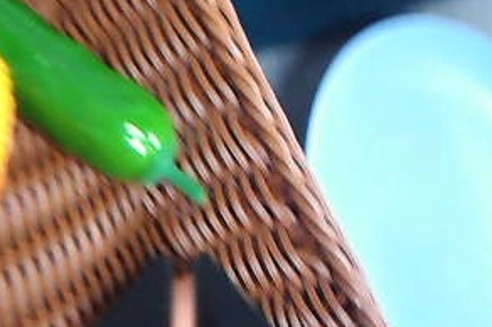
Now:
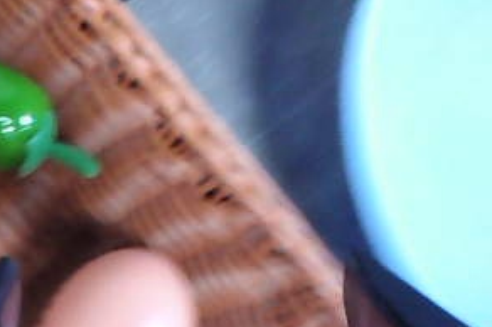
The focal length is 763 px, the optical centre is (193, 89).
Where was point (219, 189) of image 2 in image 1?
[310, 236]
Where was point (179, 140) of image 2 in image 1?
[282, 187]
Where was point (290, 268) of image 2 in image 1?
[352, 325]
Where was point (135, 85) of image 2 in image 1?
[255, 131]
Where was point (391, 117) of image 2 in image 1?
[420, 224]
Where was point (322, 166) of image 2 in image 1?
hidden
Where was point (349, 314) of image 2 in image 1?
on the gripper
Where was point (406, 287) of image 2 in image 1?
on the gripper
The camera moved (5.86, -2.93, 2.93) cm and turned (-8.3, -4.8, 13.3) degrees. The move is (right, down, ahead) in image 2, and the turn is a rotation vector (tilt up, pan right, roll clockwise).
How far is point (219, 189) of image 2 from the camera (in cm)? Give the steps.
In image 1: (310, 236)
Lens distortion: small
Corrected for the turn = (310, 236) rotated by (8.3, 4.8, -13.3) degrees = (392, 88)
Disparity in x = 392 - 219 = 173 px
Pixels from centre = 392 - 193 = 199 px
Depth = (focal length * move right - pixels from centre * move ahead) / disparity = (763 * 5.86 - 199 * 2.93) / 173 = (4471.18 - 583.07) / 173 = 3888.11 / 173 = 22.5 cm
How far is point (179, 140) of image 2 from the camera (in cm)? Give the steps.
In image 1: (282, 187)
Lens distortion: small
Corrected for the turn = (282, 187) rotated by (8.3, 4.8, -13.3) degrees = (354, 47)
Disparity in x = 354 - 179 = 175 px
Pixels from centre = 354 - 193 = 161 px
Depth = (focal length * move right - pixels from centre * move ahead) / disparity = (763 * 5.86 - 161 * 2.93) / 175 = (4471.18 - 471.73) / 175 = 3999.45 / 175 = 22.9 cm
